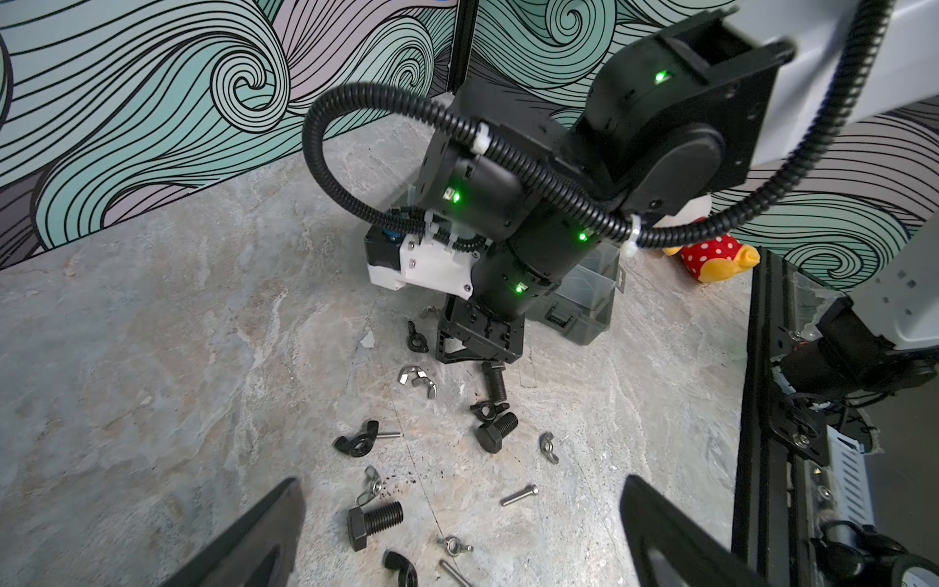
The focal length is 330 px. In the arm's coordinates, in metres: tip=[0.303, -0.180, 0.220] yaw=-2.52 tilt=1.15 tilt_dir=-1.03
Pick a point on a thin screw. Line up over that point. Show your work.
Thin screw: pixel (529, 490)
Going straight down, the gripper lands at: (417, 545)
Error right in the picture ≈ 0.099 m
Error up in the picture ≈ 0.040 m
Picture right, in the arm's axes = (cos(yaw), sin(yaw)) = (cos(-2.52), sin(-2.52)) = (-0.813, -0.582)
Picture up, in the arm's axes = (-sin(yaw), cos(yaw)) = (0.582, -0.813)
Move = error right × picture right + error up × picture up = 0.099 × (-0.813, -0.582) + 0.040 × (0.582, -0.813) = (-0.057, -0.090) m
Target = tip + move = (0.303, -0.180) + (-0.057, -0.090) = (0.246, -0.270) m
Length of the move = √((-0.057)² + (-0.090)²) = 0.107 m
Lined up to begin with (within 0.02 m)? 0.107 ≥ 0.02, so no
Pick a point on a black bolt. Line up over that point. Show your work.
Black bolt: pixel (367, 522)
Going straight down, the gripper lands at: (417, 545)
Error right in the picture ≈ -0.041 m
Error up in the picture ≈ 0.012 m
Picture right, in the arm's axes = (cos(yaw), sin(yaw)) = (cos(-2.52), sin(-2.52)) = (-0.813, -0.582)
Picture up, in the arm's axes = (-sin(yaw), cos(yaw)) = (0.582, -0.813)
Move = error right × picture right + error up × picture up = -0.041 × (-0.813, -0.582) + 0.012 × (0.582, -0.813) = (0.040, 0.014) m
Target = tip + move = (0.303, -0.180) + (0.040, 0.014) = (0.343, -0.166) m
Length of the move = √(0.040² + 0.014²) = 0.042 m
Lined up to begin with (within 0.02 m)? 0.042 ≥ 0.02, so no
